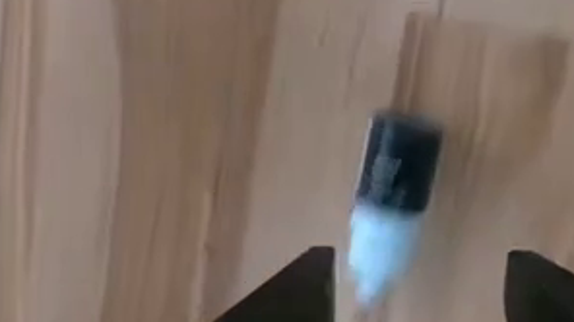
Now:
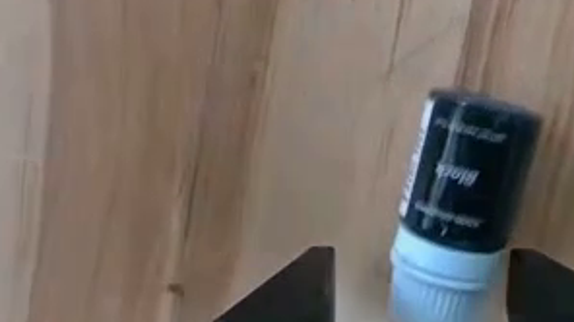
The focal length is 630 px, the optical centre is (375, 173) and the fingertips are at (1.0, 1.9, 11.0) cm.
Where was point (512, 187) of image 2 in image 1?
[429, 172]
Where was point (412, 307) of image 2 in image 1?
[367, 254]
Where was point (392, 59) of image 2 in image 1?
[349, 87]
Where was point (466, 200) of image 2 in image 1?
[400, 182]
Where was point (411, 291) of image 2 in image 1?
[366, 243]
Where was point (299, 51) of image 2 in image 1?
[284, 87]
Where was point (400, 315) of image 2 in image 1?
[359, 259]
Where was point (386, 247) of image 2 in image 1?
[352, 214]
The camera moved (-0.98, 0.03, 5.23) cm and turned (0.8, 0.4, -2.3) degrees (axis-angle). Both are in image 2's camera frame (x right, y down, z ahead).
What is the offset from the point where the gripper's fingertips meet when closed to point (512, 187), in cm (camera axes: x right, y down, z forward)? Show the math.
In image 1: (429, 172)
Lens distortion: small
Without the rotation = (429, 172) rotated by (-0.8, -0.4, 2.3) degrees = (424, 183)
Disparity in x = 424 - 512 = -88 px
Pixels from centre = 424 - 375 = 49 px
Depth = (focal length · move right - pixels from centre · move ahead) / disparity = (630 · (-0.98) - 49 · 5.23) / (-88) = (-617.4 - 256.27) / (-88) = -873.67 / (-88) = 9.9 cm
Right of the camera = (x - centre x) · depth / focal length = (512 - 375) · 9.9 / 630 = 2.2 cm
Down from the camera = (y - centre y) · depth / focal length = (187 - 173) · 9.9 / 630 = 0.2 cm
Offset = (right, down, depth) - fingertips = (2.2, 0.2, 9.9) - (1.0, 1.9, 11.0) = (1.2, -1.7, -1.1) cm
Between the fingers? no
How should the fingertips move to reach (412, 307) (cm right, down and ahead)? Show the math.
In image 1: (367, 254)
Lens distortion: small
Without the rotation = (367, 254) rotated by (-0.8, -0.4, 2.3) degrees = (359, 262)
Disparity in x = 359 - 412 = -53 px
Pixels from centre = 359 - 375 = -16 px
Depth = (focal length · move right - pixels from centre · move ahead) / disparity = (630 · (-0.98) - (-16) · 5.23) / (-53) = (-617.4 - (-83.68)) / (-53) = -533.72 / (-53) = 10.1 cm
Right of the camera = (x - centre x) · depth / focal length = (412 - 375) · 10.1 / 630 = 0.6 cm
Down from the camera = (y - centre y) · depth / focal length = (307 - 173) · 10.1 / 630 = 2.1 cm
Offset = (right, down, depth) - fingertips = (0.6, 2.1, 10.1) - (1.0, 1.9, 11.0) = (-0.4, 0.2, -0.9) cm
Between the fingers? yes
